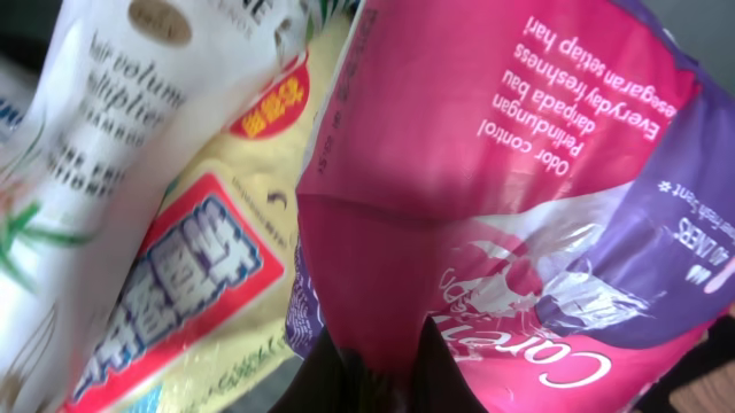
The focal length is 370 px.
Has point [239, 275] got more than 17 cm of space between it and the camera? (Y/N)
N

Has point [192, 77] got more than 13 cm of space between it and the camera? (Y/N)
N

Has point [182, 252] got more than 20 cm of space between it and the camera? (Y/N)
N

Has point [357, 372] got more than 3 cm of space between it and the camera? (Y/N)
Y

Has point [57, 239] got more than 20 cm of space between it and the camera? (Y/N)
N

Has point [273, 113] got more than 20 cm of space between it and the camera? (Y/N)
N

